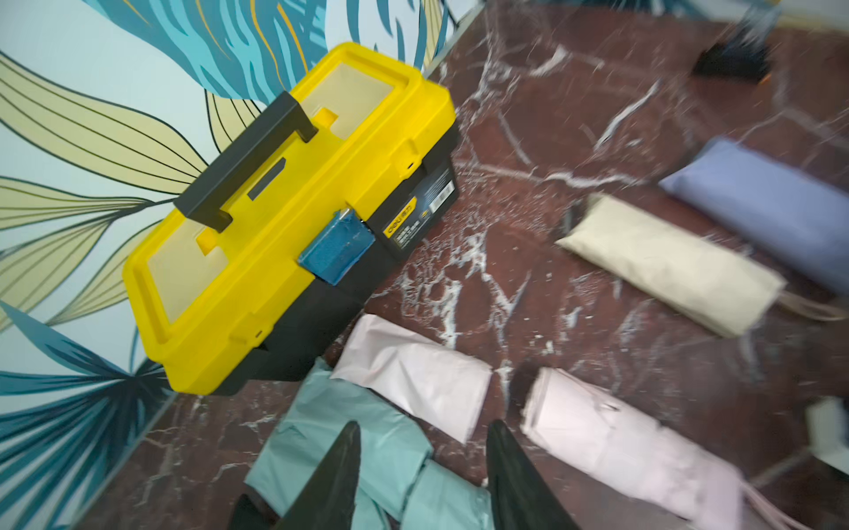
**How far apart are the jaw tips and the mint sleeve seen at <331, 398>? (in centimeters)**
29.1 centimeters

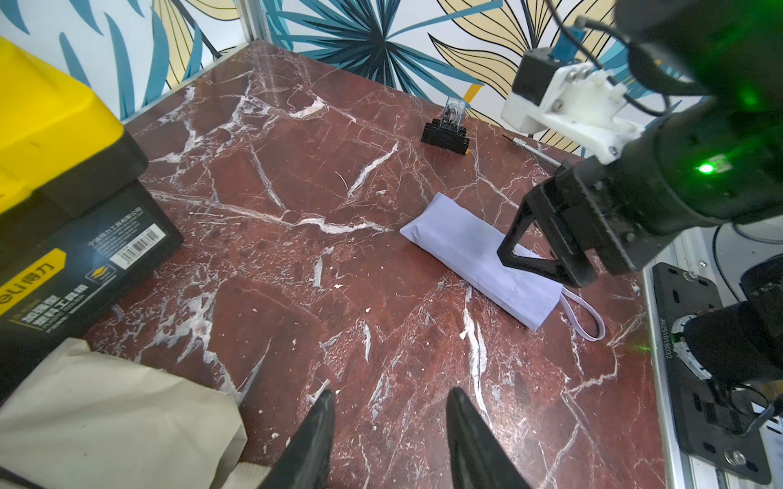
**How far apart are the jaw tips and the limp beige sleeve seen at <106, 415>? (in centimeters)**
24.8 centimeters

